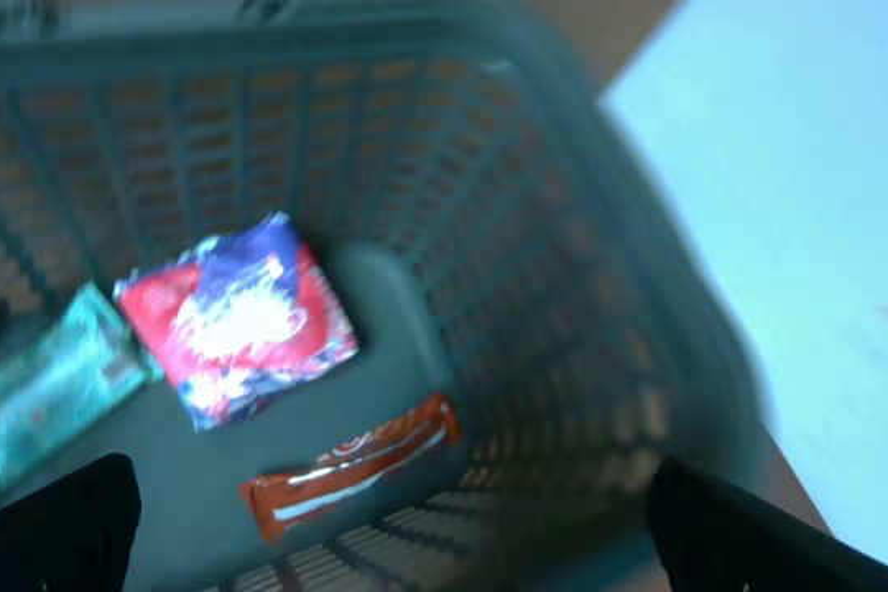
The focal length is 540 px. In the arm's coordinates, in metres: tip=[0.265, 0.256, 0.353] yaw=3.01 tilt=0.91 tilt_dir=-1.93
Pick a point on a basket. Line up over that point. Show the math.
Basket: pixel (390, 120)
Spot straight below the gripper: (261, 525)
Error right in the image ~ 0.044 m
Error up in the image ~ 0.233 m
Image right, in the arm's axes = (cos(yaw), sin(yaw)) = (cos(3.01), sin(3.01)) = (-0.991, 0.131)
Image up, in the arm's axes = (-sin(yaw), cos(yaw)) = (-0.131, -0.991)
Move = error right * image right + error up * image up = 0.044 * (-0.991, 0.131) + 0.233 * (-0.131, -0.991) = (-0.074, -0.225) m
New position = tip + move = (0.265, 0.256) + (-0.074, -0.225) = (0.191, 0.031) m
Length of the move = sqrt((-0.074)**2 + (-0.225)**2) = 0.237 m
Lined up already (within 0.02 m)? 0.237 >= 0.02, so no
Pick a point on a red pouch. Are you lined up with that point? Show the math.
Red pouch: pixel (291, 499)
Spot straight below the gripper: (261, 525)
Error right in the image ~ 0.020 m
Error up in the image ~ 0.018 m
Image right, in the arm's axes = (cos(yaw), sin(yaw)) = (cos(3.01), sin(3.01)) = (-0.991, 0.131)
Image up, in the arm's axes = (-sin(yaw), cos(yaw)) = (-0.131, -0.991)
Move = error right * image right + error up * image up = 0.020 * (-0.991, 0.131) + 0.018 * (-0.131, -0.991) = (-0.022, -0.015) m
New position = tip + move = (0.265, 0.256) + (-0.022, -0.015) = (0.243, 0.241) m
Length of the move = sqrt((-0.022)**2 + (-0.015)**2) = 0.027 m
Lined up (within 0.02 m)? 0.027 >= 0.02, so no
